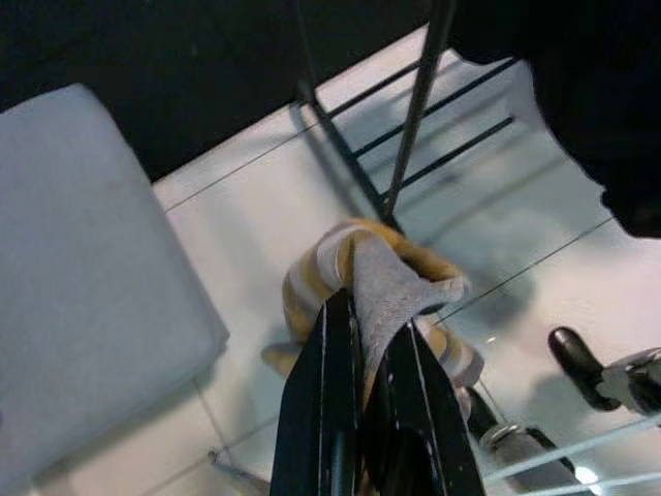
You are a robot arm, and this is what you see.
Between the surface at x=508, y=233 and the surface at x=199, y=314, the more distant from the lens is the surface at x=508, y=233.
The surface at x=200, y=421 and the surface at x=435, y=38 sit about 86.6 cm from each other.
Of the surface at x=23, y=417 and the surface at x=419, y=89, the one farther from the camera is the surface at x=23, y=417.
